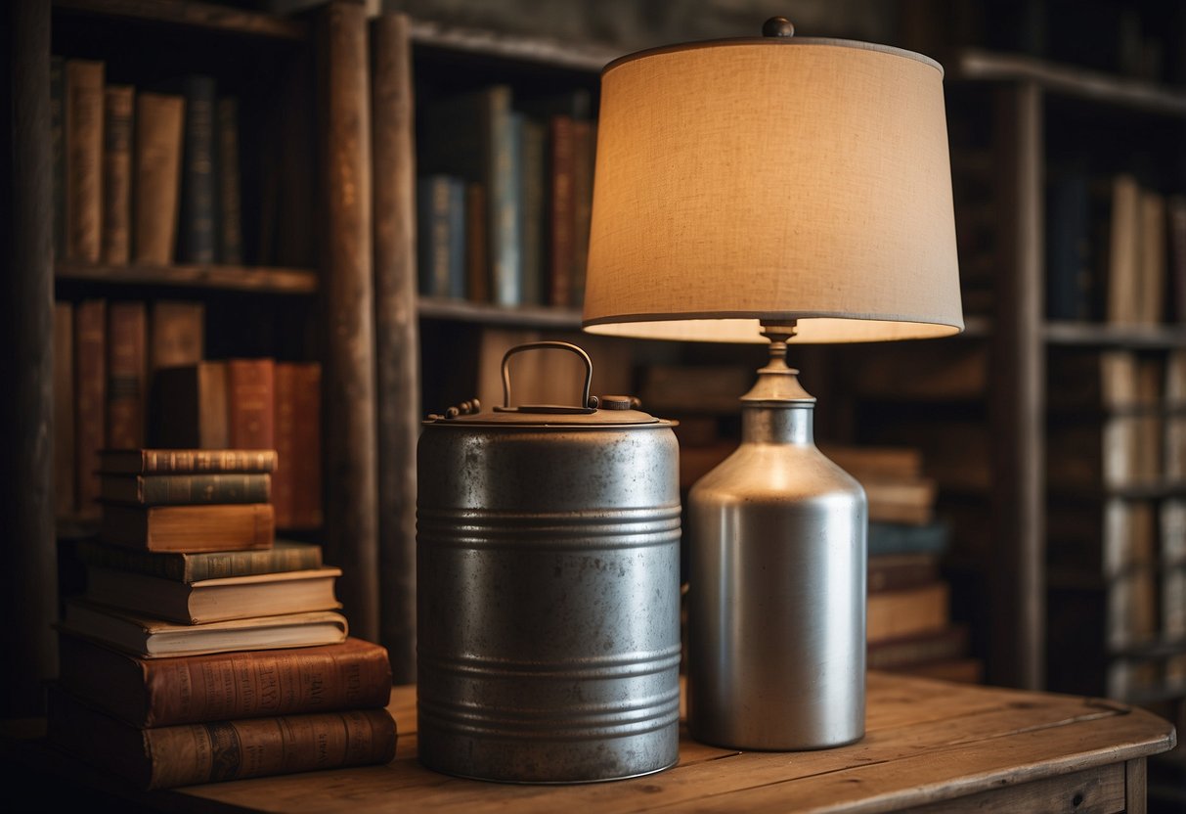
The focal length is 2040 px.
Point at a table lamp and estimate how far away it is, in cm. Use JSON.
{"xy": [778, 267], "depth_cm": 161.1}
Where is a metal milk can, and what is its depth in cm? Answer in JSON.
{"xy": [549, 591], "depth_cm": 157.2}
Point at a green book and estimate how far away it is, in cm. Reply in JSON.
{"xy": [204, 562], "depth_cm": 164.9}
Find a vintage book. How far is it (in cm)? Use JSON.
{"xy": [220, 743], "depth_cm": 158.8}
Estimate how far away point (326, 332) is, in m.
2.04
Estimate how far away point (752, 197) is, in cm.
161.9
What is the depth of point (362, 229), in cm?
203.5
